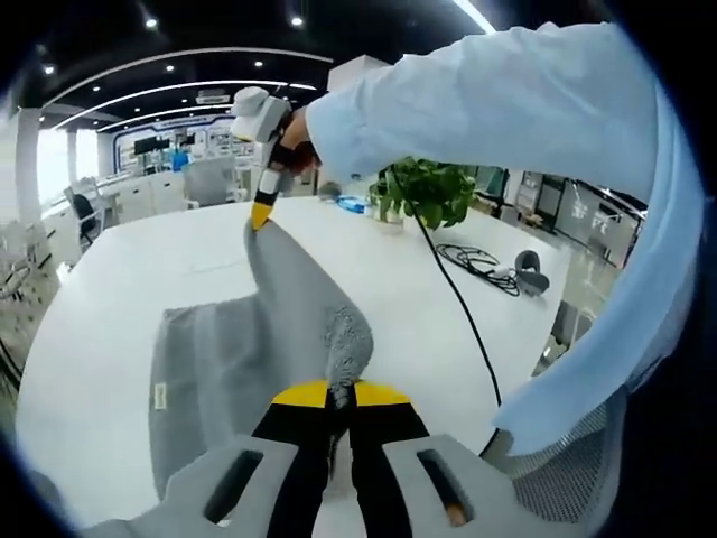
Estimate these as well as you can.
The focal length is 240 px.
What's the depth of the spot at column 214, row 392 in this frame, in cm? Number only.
23.6
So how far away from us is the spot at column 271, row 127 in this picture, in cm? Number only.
24.4
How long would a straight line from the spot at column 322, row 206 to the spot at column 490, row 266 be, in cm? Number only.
75.0
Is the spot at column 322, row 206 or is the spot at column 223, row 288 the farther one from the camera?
spot at column 322, row 206
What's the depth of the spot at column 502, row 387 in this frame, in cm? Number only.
29.1
